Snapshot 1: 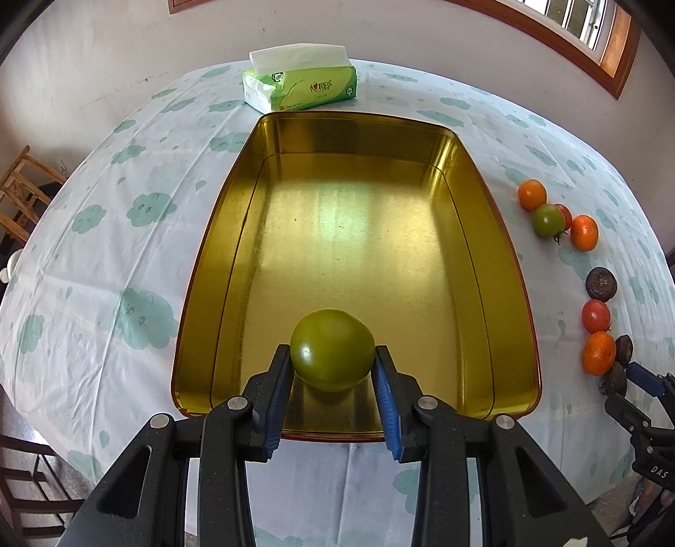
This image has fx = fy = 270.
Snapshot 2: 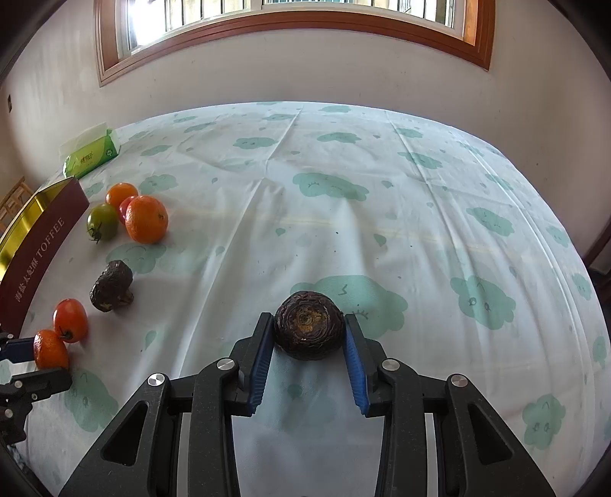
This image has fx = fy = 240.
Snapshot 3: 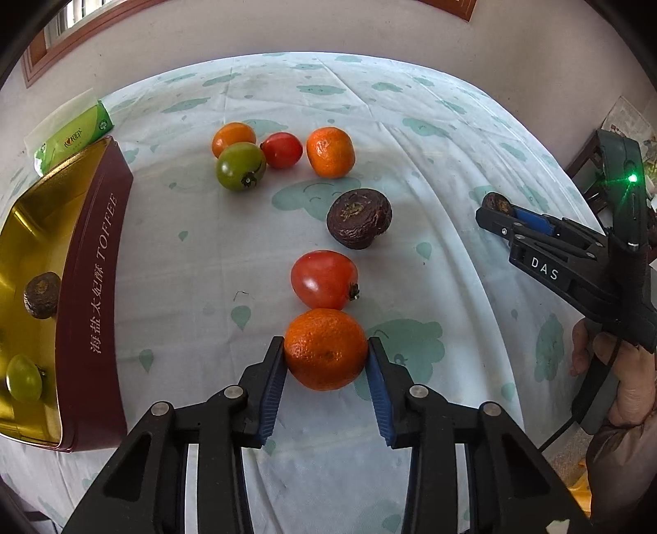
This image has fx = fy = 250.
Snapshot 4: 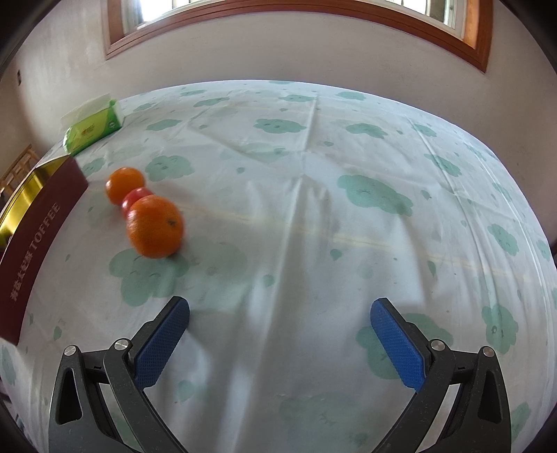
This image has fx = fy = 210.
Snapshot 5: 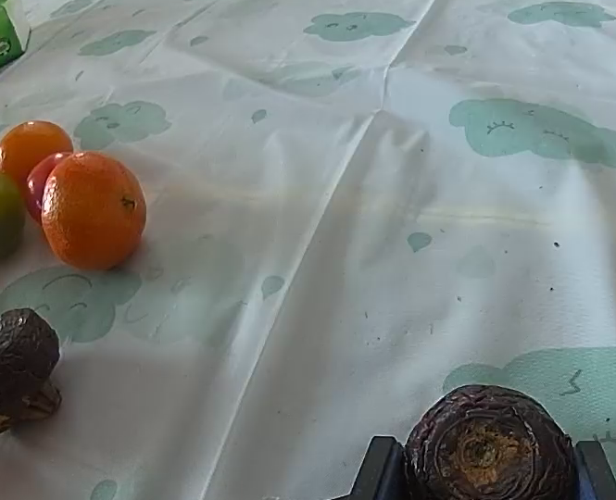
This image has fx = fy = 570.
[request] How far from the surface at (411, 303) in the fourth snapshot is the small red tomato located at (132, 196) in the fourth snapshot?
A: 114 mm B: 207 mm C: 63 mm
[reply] B
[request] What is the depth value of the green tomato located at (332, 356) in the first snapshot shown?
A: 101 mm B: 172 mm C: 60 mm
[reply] A
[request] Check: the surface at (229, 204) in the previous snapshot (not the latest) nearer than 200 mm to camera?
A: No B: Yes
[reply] B
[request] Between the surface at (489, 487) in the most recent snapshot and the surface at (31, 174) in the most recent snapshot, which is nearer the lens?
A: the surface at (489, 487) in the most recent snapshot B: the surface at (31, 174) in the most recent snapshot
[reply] A
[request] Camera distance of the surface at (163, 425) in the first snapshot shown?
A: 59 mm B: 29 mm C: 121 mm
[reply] A
